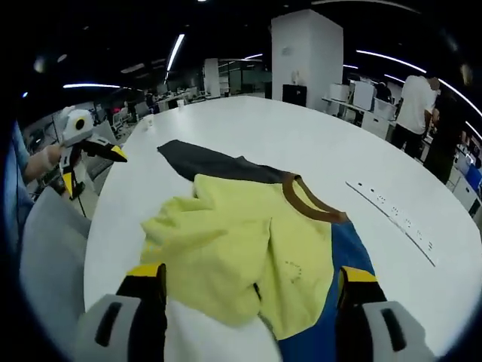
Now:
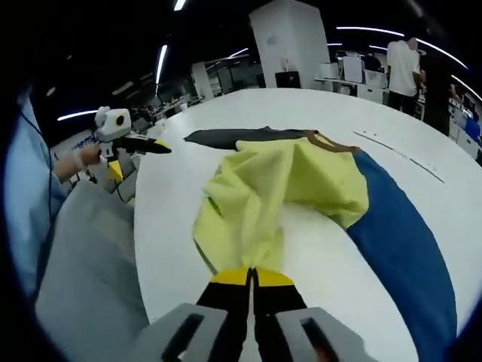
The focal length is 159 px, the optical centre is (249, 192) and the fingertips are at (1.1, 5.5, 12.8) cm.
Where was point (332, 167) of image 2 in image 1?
[297, 243]
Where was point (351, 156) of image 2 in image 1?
[329, 228]
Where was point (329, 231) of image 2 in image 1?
[253, 340]
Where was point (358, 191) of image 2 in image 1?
[316, 288]
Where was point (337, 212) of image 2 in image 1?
[275, 315]
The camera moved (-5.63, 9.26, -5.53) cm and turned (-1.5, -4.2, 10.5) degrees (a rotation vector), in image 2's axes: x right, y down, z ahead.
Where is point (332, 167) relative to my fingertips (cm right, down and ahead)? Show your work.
In image 1: (297, 243)
Lens distortion: too large to triangulate
Estimated depth ~ 24.0 cm
Right of the camera ~ 14.1 cm
Down from the camera ~ -4.3 cm
From the fingertips = (right, down, depth) - fingertips = (14.1, -4.3, 24.0) - (1.1, 5.5, 12.8) = (13.0, -9.8, 11.2) cm
Would the fingertips close on that exact spot? no
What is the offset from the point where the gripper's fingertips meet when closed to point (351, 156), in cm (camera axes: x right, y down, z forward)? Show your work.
In image 1: (329, 228)
Lens distortion: too large to triangulate
Estimated depth ~ 24.9 cm
Right of the camera ~ 19.2 cm
Down from the camera ~ -6.7 cm
From the fingertips = (right, down, depth) - fingertips = (19.2, -6.7, 24.9) - (1.1, 5.5, 12.8) = (18.1, -12.2, 12.1) cm
Would the fingertips close on that exact spot? no
